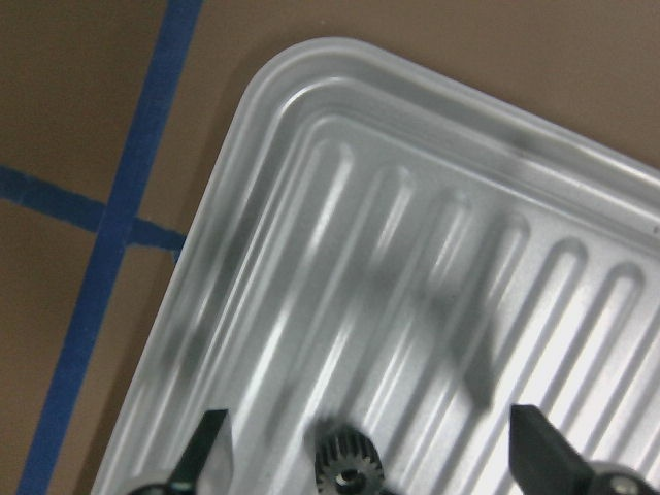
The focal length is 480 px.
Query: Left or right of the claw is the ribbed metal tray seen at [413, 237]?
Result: right
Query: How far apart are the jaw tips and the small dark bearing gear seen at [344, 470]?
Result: 18mm
